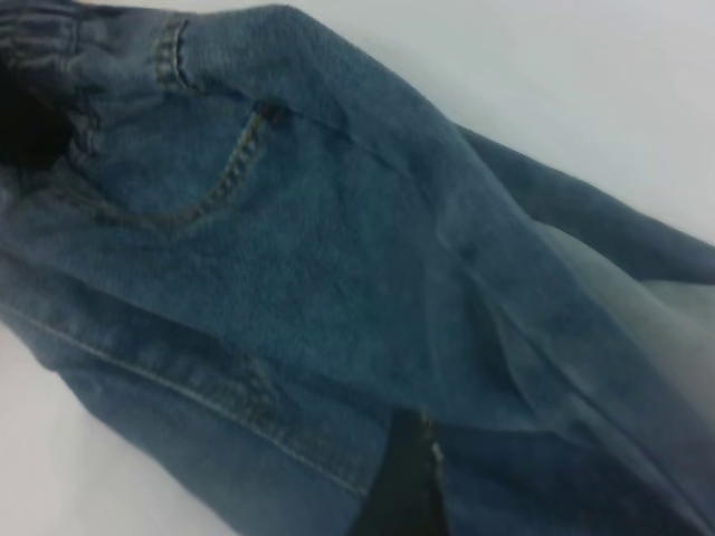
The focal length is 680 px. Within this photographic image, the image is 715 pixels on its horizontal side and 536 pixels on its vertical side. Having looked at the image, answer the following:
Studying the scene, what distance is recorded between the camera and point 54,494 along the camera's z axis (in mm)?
284

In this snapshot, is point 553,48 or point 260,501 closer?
point 260,501

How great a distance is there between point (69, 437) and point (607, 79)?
0.953 ft

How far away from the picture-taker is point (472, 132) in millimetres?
317

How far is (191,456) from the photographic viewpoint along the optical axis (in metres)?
0.269

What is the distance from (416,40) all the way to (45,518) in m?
0.276

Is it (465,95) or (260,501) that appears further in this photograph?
(465,95)

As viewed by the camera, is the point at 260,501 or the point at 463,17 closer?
the point at 260,501

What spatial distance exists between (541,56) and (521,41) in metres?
0.013

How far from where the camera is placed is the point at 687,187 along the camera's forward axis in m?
0.295

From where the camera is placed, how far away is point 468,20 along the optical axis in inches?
13.54

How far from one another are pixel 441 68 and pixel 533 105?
0.048 metres

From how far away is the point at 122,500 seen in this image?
0.279 meters

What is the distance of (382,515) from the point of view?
0.089m

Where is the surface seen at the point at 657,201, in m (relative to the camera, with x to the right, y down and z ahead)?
(0.131, -0.031, 0.294)

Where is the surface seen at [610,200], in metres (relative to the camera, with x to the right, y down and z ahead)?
(0.111, -0.032, 0.294)

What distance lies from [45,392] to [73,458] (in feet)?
0.107

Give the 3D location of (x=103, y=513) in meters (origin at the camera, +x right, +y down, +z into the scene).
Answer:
(-0.101, 0.097, 0.278)

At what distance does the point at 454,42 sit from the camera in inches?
13.38

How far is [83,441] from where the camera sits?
0.289 metres
